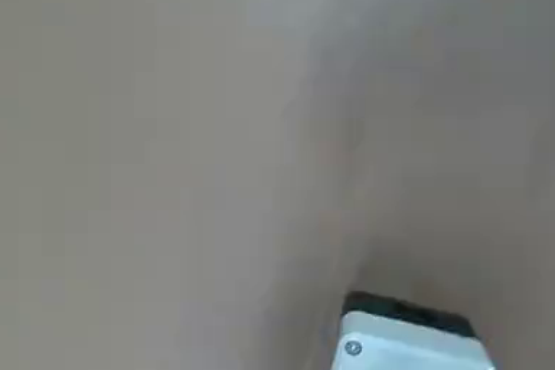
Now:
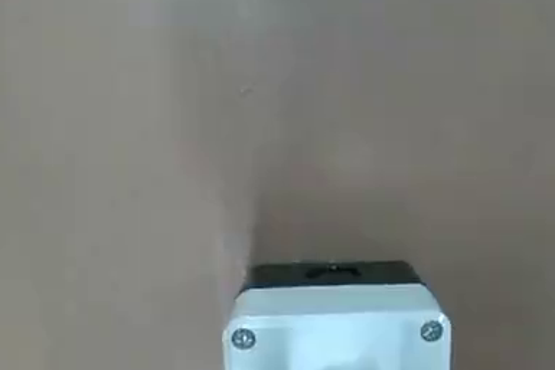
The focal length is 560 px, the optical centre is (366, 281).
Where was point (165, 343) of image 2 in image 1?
[268, 328]
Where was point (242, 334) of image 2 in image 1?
[353, 344]
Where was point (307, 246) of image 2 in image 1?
[396, 287]
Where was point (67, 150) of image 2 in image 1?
[246, 171]
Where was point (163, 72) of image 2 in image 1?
[333, 136]
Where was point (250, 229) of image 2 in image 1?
[358, 262]
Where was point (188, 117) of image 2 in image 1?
[340, 171]
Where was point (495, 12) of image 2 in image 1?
out of view
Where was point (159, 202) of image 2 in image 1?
[299, 225]
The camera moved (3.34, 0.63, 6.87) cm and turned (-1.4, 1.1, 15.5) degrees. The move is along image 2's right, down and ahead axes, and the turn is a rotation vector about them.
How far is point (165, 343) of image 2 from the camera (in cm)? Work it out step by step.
Same point in image 1: (268, 328)
Lens distortion: small
With the camera's turn undone = (268, 328) rotated by (1.4, -1.1, -15.5) degrees = (272, 340)
Disparity in x = 272 − 165 = 107 px
Pixels from centre = 272 − 366 = -94 px
Depth = (focal length × move right − pixels from centre × move ahead) ÷ disparity = (560 × 3.34 − (-94) × 6.87) ÷ 107 = (1870.4 − (-645.78)) ÷ 107 = 2516.18 ÷ 107 = 23.5 cm
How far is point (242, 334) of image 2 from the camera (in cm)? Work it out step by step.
Same point in image 1: (353, 344)
Lens distortion: small
With the camera's turn undone = (353, 344) rotated by (1.4, -1.1, -15.5) degrees = (358, 333)
Disparity in x = 358 − 242 = 116 px
Pixels from centre = 358 − 366 = -8 px
Depth = (focal length × move right − pixels from centre × move ahead) ÷ disparity = (560 × 3.34 − (-8) × 6.87) ÷ 116 = (1870.4 − (-54.96)) ÷ 116 = 1925.36 ÷ 116 = 16.6 cm
